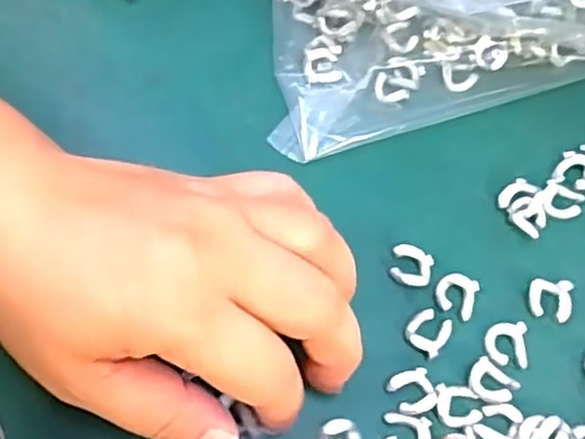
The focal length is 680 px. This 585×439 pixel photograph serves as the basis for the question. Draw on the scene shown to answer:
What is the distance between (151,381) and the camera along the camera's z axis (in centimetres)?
20.2

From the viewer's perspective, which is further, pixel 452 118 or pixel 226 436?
pixel 452 118

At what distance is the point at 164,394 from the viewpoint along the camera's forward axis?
20.2cm

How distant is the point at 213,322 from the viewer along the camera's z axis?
18.3 cm

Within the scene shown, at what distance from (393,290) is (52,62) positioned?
0.173 metres

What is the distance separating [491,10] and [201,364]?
0.168 m

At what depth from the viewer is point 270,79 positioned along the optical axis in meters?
0.292

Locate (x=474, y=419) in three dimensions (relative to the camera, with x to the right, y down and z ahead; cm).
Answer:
(6.2, 6.9, 23.9)

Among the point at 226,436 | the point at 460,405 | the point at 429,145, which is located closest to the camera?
the point at 226,436

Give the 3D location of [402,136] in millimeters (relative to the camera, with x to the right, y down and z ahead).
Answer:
(45, -34, 283)

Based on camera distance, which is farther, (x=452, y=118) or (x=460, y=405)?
(x=452, y=118)

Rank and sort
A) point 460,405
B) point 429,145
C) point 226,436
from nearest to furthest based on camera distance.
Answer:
point 226,436 → point 460,405 → point 429,145

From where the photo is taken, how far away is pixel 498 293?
260 mm

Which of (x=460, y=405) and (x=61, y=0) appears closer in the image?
(x=460, y=405)

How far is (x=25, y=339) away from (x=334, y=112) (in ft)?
0.508

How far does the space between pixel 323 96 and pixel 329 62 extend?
0.054ft

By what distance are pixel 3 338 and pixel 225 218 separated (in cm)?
7.4

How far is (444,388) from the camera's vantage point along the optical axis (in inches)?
9.50

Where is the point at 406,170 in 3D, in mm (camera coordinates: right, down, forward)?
(46, -20, 277)

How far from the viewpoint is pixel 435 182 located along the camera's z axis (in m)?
0.276

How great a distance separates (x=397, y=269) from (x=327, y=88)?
0.276ft

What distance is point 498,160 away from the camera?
282 millimetres

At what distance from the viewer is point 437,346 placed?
0.249 meters
